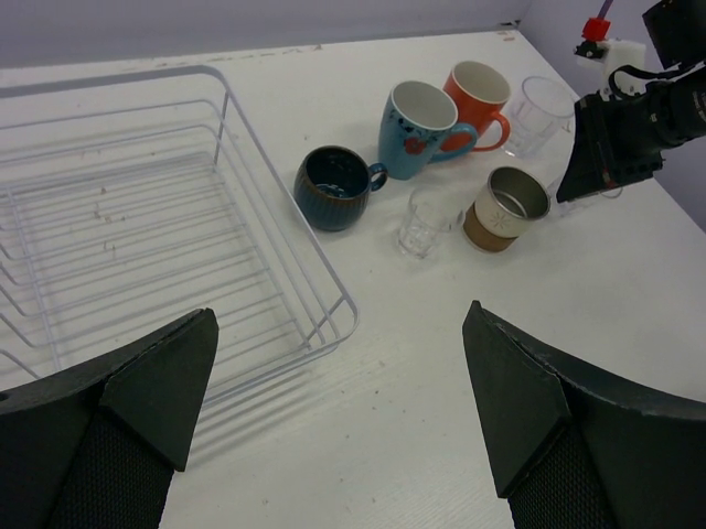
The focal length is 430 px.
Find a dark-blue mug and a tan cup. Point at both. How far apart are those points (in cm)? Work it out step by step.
Dark-blue mug: at (334, 184), depth ≈ 50.1 cm
Tan cup: at (489, 230), depth ≈ 50.0 cm
Gap across the image ≈ 18.8 cm
Depth gap = 50.1 − 50.0 = 0.1 cm
Total distance = √(gap across the image² + depth gap²) = √(18.8² + 0.1²) = 18.8 cm
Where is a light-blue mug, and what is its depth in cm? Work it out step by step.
Pixel: (423, 99)
Opposite edges: (378, 142), (456, 107)
Size in pixels = √((456 − 378)² + (142 − 107)²) = 85 px
Physical size ≈ 9.7 cm
Depth = focal length × physical size ÷ size in pixels = 430 × 9.7 ÷ 85 = 49.1 cm
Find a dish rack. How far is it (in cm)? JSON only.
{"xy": [148, 209], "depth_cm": 45.1}
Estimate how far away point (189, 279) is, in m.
0.425
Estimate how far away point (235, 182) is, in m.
0.497
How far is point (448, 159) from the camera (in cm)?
54.9
